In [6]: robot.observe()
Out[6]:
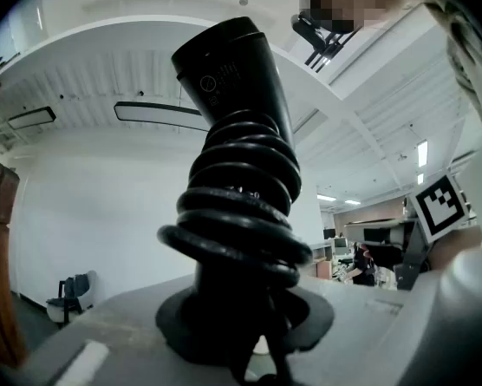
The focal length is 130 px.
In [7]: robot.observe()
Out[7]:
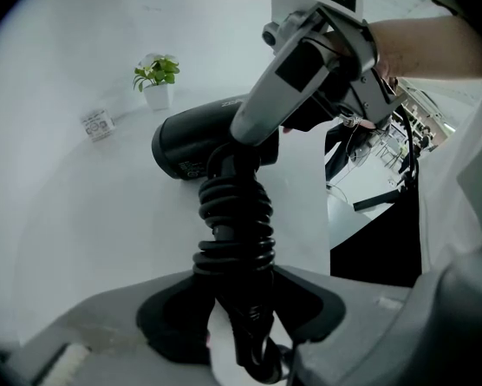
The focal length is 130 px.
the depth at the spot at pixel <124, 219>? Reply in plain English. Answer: Close to 0.14 m.
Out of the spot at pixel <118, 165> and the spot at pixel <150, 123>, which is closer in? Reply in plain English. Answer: The spot at pixel <118, 165>, it seems.
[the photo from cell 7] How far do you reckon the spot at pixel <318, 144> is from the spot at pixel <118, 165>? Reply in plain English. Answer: Roughly 0.40 m.
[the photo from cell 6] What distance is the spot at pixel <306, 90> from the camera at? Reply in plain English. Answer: I'd say 1.01 m.
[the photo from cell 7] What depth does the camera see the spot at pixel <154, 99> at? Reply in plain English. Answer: Its depth is about 0.27 m.
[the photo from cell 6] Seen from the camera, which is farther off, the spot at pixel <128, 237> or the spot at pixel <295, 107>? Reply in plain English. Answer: Farther: the spot at pixel <295, 107>
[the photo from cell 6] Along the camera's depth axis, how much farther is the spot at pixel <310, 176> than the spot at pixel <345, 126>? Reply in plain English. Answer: Around 1.03 m, I think.
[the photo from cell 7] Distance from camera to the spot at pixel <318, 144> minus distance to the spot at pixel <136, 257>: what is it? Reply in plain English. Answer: I'd say 0.13 m.
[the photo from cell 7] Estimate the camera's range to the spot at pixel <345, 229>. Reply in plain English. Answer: I'd estimate 1.13 m.
